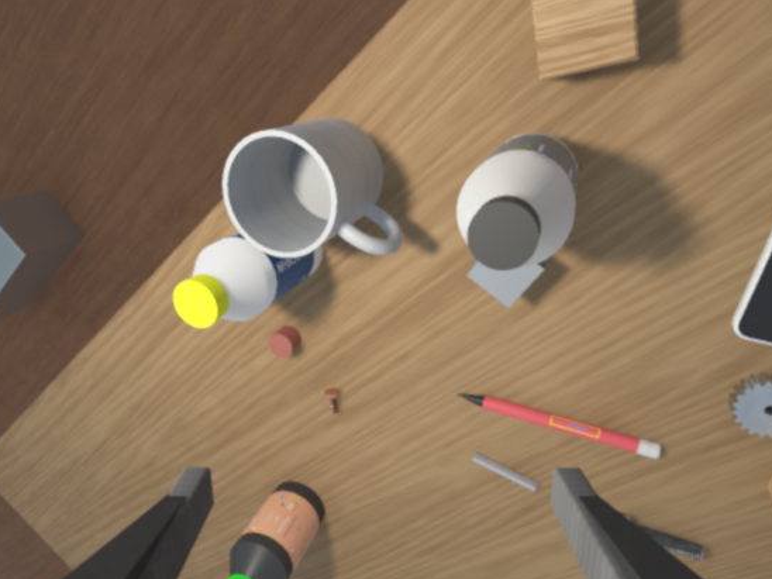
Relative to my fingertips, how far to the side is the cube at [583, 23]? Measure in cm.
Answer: 10.1 cm right
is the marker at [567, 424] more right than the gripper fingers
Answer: Yes
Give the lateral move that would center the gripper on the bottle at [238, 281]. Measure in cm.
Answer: 8.8 cm left
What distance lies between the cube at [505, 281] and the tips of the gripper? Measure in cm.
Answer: Roughly 25.5 cm
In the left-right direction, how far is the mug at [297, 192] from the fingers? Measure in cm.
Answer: 6.2 cm left
